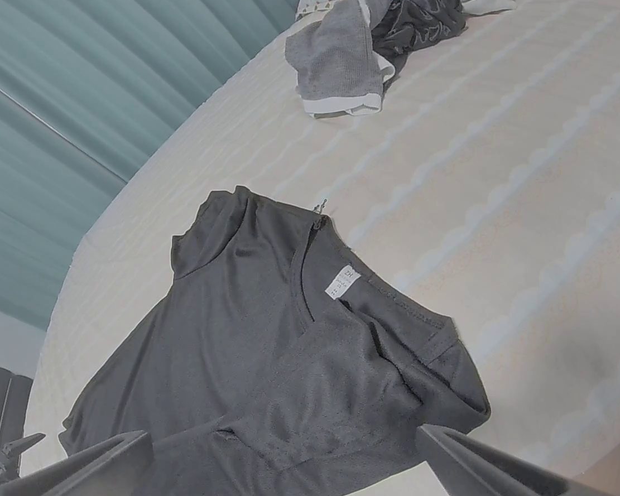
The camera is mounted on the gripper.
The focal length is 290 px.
Operator: In this picture, how far from the camera is pixel <114, 179>? Give it in cm.
Robot: 144.1
Operator: Please tell me the depth of pixel <77, 76> as seen from the camera. Give it in cm.
Robot: 108.0
Operator: Now find how far pixel <70, 316> is from pixel <114, 179>. Give it in cm.
Robot: 100.9
Operator: What's the distance from my viewpoint to pixel <360, 340>? Give it in cm.
Robot: 20.9
Operator: How far from the camera would you say pixel <383, 102> is? Give it in cm.
Robot: 38.7
Operator: At what distance from the camera does pixel <118, 121> appear? Give it in cm.
Robot: 128.7
